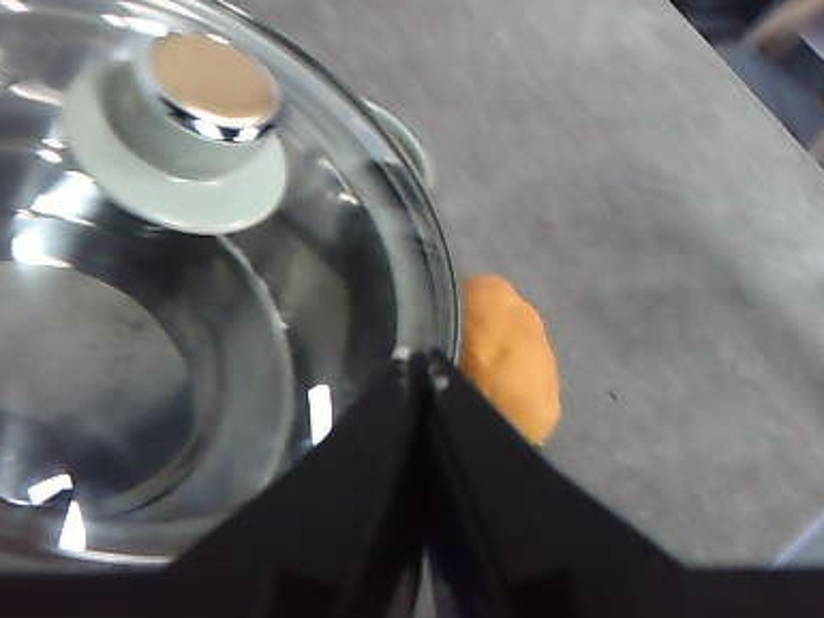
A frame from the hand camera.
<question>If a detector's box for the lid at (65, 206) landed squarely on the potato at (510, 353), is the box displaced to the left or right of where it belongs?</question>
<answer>right</answer>
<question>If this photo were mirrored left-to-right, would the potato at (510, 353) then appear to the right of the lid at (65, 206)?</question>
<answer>no</answer>
